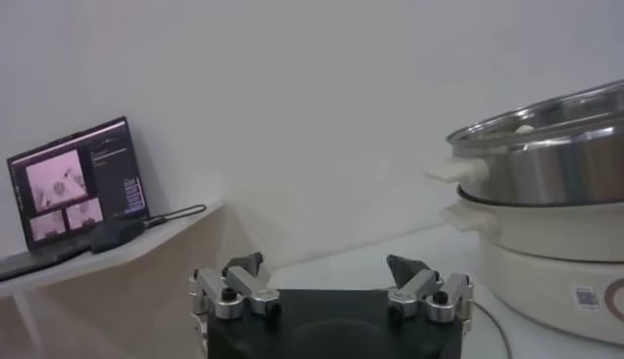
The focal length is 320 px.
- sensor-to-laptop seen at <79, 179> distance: 0.825 meters
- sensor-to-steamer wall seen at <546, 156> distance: 0.295 meters
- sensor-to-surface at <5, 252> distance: 0.935 meters
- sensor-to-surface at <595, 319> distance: 0.301 meters
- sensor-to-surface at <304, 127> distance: 0.742 meters
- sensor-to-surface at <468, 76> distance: 0.670 meters
